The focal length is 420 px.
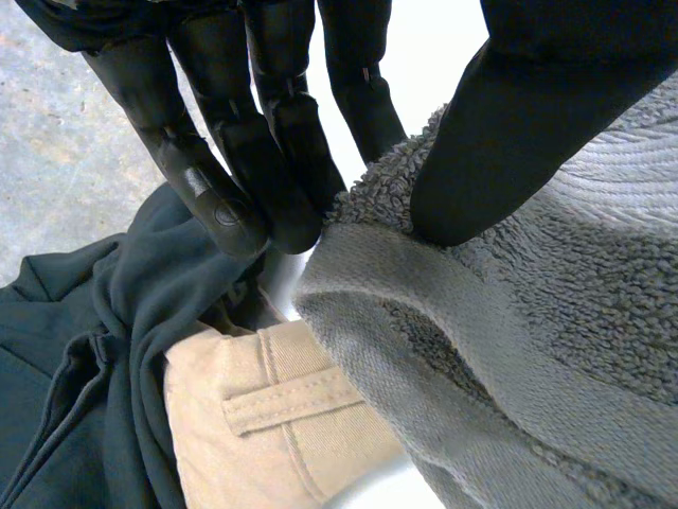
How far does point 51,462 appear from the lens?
0.193 meters

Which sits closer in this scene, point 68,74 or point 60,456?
point 60,456

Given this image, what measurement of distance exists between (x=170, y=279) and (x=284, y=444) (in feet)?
0.394

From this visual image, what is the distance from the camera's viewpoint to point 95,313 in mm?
270

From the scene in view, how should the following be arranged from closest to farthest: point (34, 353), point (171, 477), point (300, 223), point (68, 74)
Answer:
point (300, 223)
point (171, 477)
point (34, 353)
point (68, 74)

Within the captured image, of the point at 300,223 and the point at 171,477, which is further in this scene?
the point at 171,477

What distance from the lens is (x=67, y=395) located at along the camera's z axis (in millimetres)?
208

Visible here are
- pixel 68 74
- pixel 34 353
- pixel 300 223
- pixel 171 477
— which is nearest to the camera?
pixel 300 223

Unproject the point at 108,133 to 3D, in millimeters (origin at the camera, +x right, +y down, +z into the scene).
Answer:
(-290, -157, 518)

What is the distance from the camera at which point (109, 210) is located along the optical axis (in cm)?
54.4

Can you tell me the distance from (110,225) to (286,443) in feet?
1.680

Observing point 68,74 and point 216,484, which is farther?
point 68,74

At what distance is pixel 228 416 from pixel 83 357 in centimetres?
12.1

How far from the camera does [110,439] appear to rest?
0.191 meters

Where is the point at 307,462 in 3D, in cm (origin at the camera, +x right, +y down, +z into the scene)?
(-1.1, 6.8, 13.7)

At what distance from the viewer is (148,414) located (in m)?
0.179

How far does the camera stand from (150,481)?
6.92 inches

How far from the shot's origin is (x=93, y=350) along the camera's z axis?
21.3 centimetres

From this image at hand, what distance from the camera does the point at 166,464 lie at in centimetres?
17.7

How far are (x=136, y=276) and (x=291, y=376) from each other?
143 millimetres

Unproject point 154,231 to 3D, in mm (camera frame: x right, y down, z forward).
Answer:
(-105, -15, 235)

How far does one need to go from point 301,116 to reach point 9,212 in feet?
1.740

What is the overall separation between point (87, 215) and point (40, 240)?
61mm
